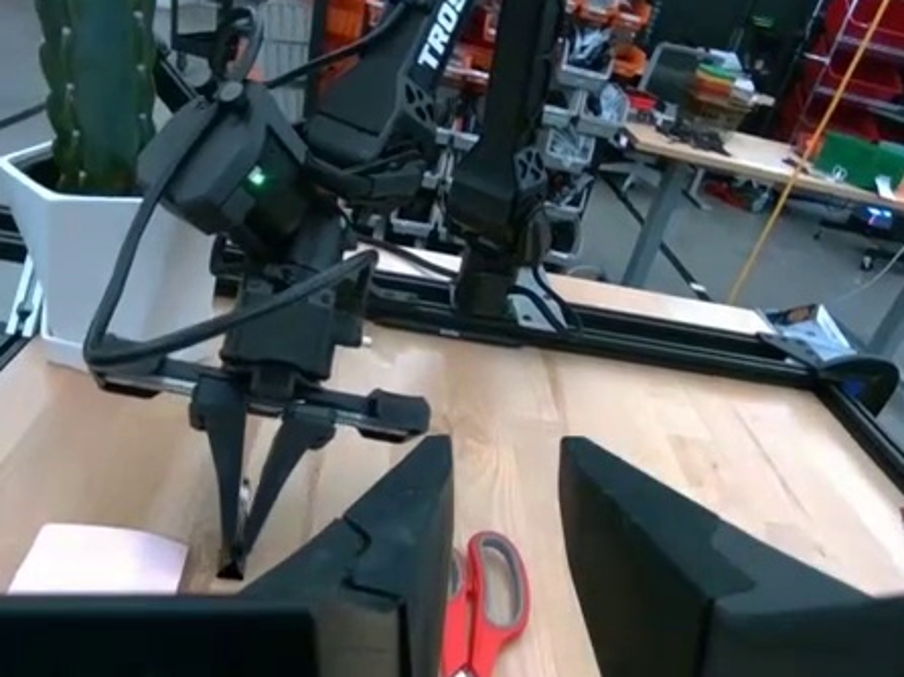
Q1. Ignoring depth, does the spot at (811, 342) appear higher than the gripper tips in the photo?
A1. yes

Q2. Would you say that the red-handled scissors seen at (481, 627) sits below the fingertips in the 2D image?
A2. yes

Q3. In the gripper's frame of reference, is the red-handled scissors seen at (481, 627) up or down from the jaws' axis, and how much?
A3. 0.206 m down

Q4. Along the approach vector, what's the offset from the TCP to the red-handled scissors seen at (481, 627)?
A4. 0.179 m

